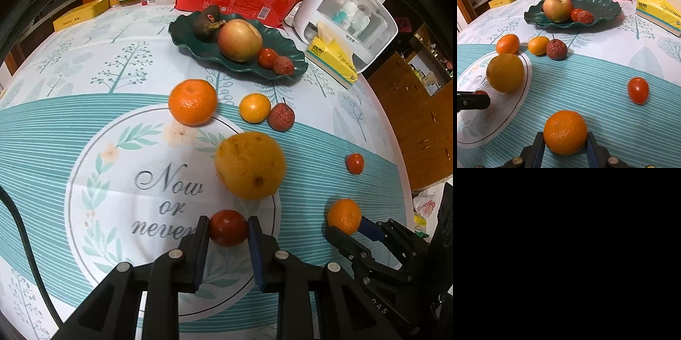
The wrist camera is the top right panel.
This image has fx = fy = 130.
Pick the farther one: the yellow tissue pack near (661, 12) or the mandarin near (565, 132).
the yellow tissue pack
width of the mandarin near (565, 132)?
0.037 m
how far the mandarin near (565, 132) from the yellow tin near (504, 0)
0.736 m
